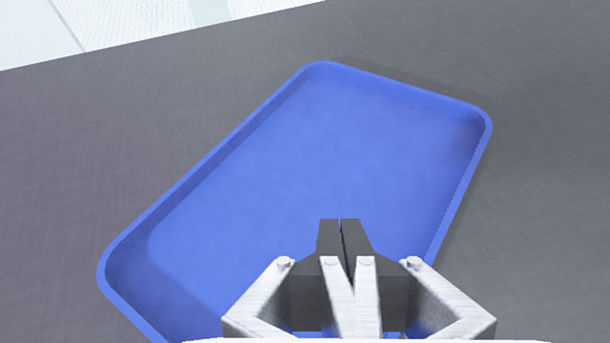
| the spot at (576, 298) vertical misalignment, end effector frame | 6 cm down |
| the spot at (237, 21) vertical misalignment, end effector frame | 14 cm up |
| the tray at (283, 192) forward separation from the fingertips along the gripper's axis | 11 cm |
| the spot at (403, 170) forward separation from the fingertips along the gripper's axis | 12 cm |
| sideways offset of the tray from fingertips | 3 cm to the left |
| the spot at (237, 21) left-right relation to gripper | Left |
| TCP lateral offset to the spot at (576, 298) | 14 cm to the right |
